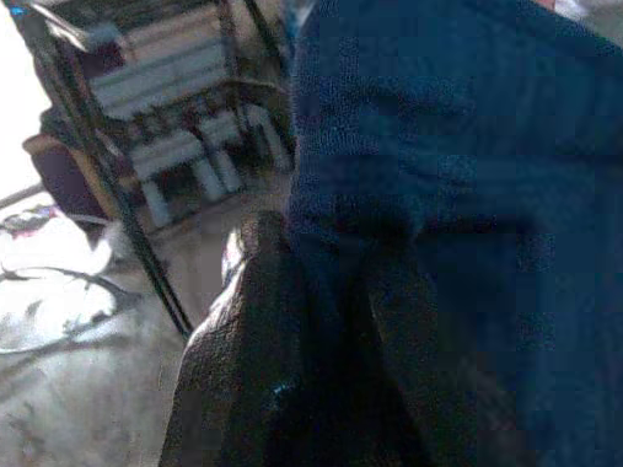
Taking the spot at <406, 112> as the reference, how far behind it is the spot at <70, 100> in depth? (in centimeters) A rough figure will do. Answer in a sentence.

The gap is 106 cm.

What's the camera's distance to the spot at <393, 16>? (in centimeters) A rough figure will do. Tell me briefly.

Around 8 cm.

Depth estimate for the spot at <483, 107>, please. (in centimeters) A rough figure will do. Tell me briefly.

About 9 cm.

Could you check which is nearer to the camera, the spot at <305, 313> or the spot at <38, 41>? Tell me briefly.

Closer: the spot at <305, 313>

